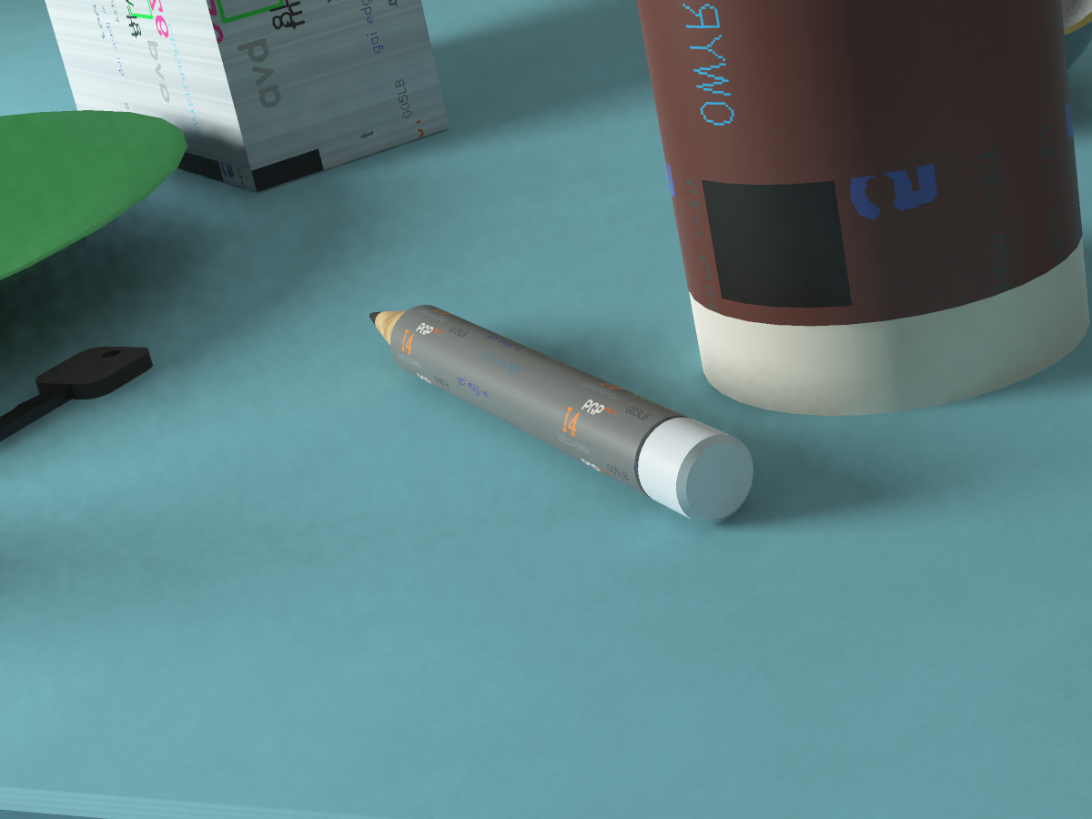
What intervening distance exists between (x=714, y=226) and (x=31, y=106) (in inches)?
18.99

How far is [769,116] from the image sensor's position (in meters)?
0.265

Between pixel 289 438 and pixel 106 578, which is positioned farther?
pixel 289 438

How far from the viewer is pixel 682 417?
26.1cm

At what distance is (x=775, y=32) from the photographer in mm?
259

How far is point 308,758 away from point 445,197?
250 mm

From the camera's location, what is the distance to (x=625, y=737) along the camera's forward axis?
0.687 feet

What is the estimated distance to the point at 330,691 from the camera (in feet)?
0.764

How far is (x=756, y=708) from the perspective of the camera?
209 mm

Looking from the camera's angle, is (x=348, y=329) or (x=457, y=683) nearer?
(x=457, y=683)

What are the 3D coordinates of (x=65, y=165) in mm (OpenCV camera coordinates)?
(-133, -67, 504)

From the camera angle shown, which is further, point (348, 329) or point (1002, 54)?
point (348, 329)

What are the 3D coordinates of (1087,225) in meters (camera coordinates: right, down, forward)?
(0.101, -0.034, 0.339)

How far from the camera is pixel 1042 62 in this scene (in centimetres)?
26.9

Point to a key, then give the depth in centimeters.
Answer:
[78,382], 36.0 centimeters

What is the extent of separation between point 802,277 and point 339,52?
25.3 centimetres

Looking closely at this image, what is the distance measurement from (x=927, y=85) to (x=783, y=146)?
0.022 meters

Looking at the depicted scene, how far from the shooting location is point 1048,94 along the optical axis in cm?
27.1
